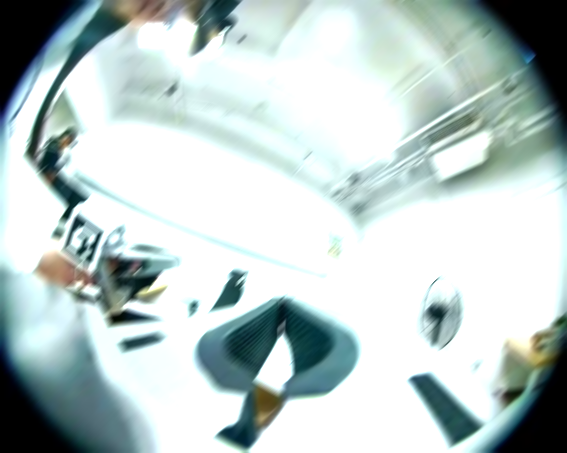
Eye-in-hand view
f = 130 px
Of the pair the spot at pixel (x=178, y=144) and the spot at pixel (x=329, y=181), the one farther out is the spot at pixel (x=329, y=181).
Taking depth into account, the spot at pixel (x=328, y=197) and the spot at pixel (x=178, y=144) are 9.3 feet apart.
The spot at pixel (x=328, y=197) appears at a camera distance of 8.6 feet.
